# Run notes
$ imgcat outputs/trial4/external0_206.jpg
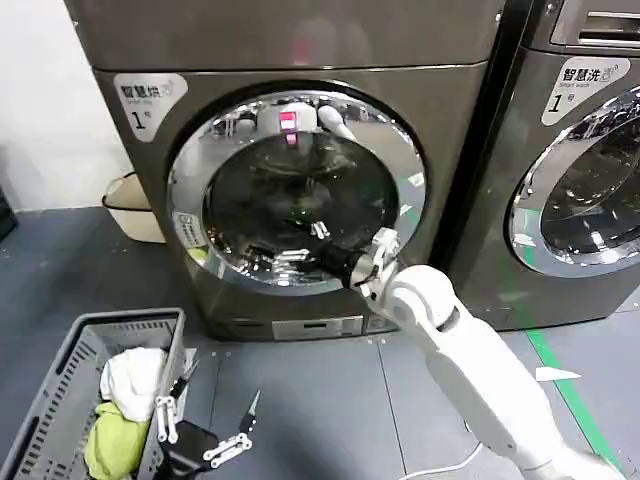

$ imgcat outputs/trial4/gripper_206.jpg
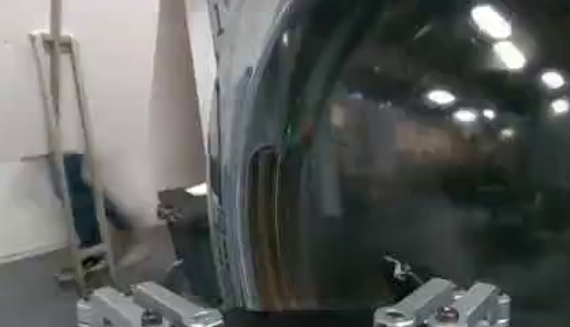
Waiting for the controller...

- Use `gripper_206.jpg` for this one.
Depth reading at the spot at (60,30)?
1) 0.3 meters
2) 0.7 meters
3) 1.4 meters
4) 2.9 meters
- 3) 1.4 meters
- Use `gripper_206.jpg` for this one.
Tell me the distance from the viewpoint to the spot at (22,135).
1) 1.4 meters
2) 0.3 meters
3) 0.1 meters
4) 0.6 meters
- 1) 1.4 meters
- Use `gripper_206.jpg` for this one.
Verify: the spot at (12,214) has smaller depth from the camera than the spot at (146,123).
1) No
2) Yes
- 1) No
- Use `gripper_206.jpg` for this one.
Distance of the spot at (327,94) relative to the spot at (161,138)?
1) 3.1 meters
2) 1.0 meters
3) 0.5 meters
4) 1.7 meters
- 1) 3.1 meters
